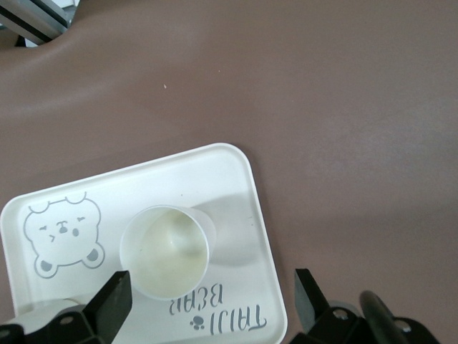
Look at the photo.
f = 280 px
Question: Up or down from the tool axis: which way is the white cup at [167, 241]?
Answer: down

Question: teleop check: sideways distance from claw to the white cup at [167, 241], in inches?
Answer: left: 2.3 in

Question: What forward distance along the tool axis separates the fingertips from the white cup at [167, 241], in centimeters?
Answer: 14.4 cm

